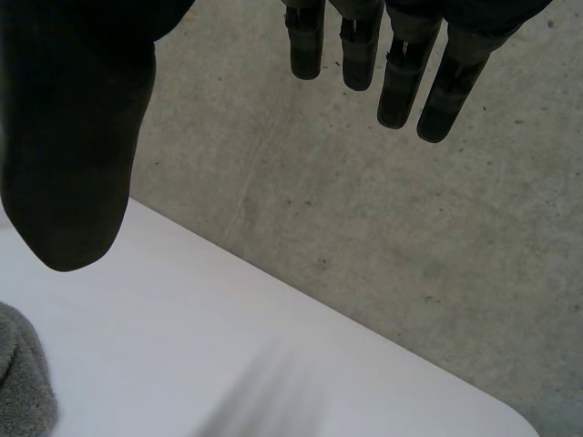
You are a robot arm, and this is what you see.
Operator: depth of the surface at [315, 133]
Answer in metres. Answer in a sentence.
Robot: Judging by eye, the surface at [315, 133] is 0.680m from the camera.
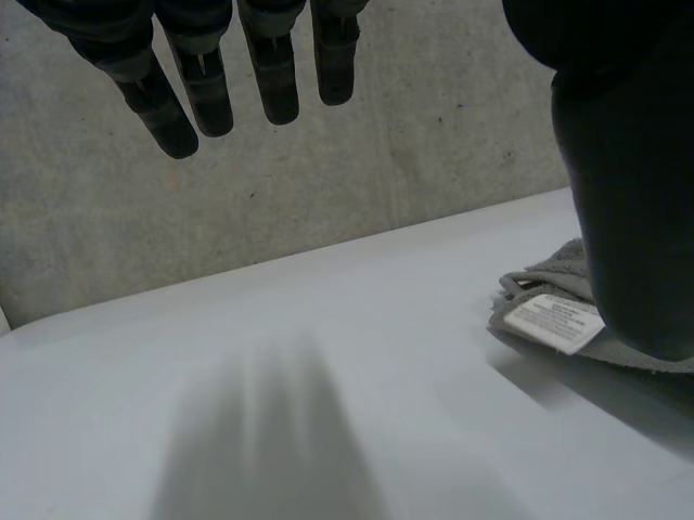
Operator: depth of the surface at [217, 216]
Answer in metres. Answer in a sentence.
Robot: Judging by eye, the surface at [217, 216] is 0.612m from the camera.
